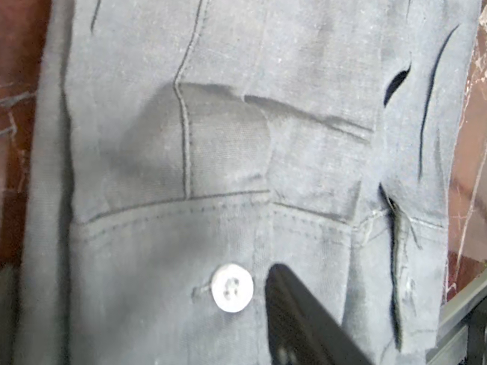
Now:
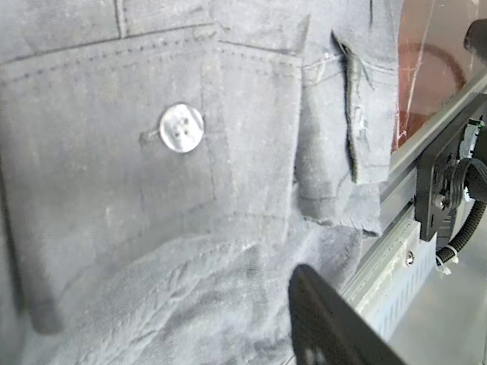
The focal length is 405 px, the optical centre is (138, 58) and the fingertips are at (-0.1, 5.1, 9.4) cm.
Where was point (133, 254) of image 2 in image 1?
out of view
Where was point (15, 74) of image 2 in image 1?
[95, 231]
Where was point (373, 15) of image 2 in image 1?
[423, 167]
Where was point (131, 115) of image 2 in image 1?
[187, 272]
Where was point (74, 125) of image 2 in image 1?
[137, 279]
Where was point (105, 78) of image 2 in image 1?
[168, 236]
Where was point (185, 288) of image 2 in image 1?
out of view
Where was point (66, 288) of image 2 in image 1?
out of view
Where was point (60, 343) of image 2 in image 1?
out of view
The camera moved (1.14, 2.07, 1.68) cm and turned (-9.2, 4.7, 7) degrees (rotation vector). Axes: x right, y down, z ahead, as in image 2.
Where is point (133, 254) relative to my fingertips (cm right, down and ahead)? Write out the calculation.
Same point in image 1: out of view, so can't triangulate
Depth by eye ~ 10.2 cm
Right of the camera ~ -0.1 cm
Down from the camera ~ 4.6 cm
Offset = (right, down, depth) - fingertips = (-0.1, 4.6, 10.2) - (-0.1, 5.1, 9.4) = (0.0, -0.5, 0.8) cm
Between the fingers? maybe
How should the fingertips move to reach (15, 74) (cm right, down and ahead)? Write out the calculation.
Same point in image 1: (95, 231)
Lens distortion: small, but non-square pixels can throw off triangulation
Depth by eye ~ 8.5 cm
Right of the camera = (x - centre x) * depth / focal length = (15 - 138) * 8.5 / 405 = -2.6 cm
Down from the camera = (y - centre y) * depth / focal length = (74 - 58) * 8.5 / 405 = 0.3 cm
Offset = (right, down, depth) - fingertips = (-2.6, 0.3, 8.5) - (-0.1, 5.1, 9.4) = (-2.5, -4.8, -0.9) cm
Between the fingers? no
